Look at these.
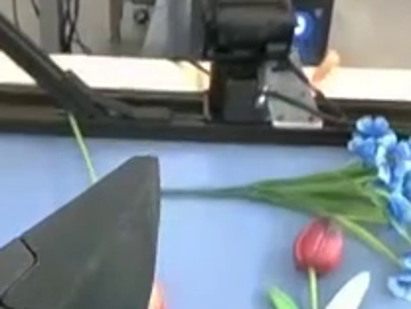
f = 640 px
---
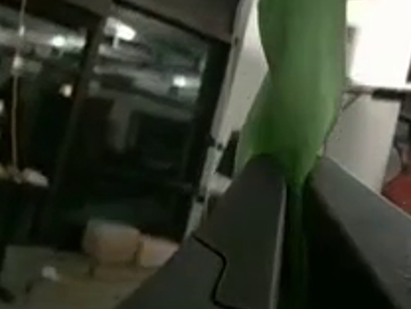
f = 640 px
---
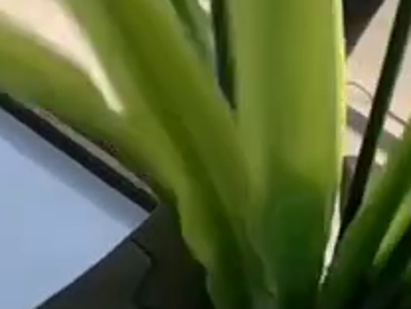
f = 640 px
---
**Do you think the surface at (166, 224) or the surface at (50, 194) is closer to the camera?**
The surface at (166, 224)

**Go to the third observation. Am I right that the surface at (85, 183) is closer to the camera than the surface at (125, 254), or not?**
No

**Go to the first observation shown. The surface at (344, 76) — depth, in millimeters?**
Roughly 755 mm

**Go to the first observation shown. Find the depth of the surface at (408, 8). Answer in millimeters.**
Roughly 3454 mm

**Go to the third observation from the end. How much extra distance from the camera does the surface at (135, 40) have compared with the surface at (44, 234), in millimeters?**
Roughly 2513 mm

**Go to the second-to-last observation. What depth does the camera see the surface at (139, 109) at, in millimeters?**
Roughly 5316 mm

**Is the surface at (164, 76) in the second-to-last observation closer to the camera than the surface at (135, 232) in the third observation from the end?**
No

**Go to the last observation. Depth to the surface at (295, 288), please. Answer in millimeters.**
Roughly 75 mm

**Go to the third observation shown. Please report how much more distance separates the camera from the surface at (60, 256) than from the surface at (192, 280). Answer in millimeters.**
Roughly 326 mm

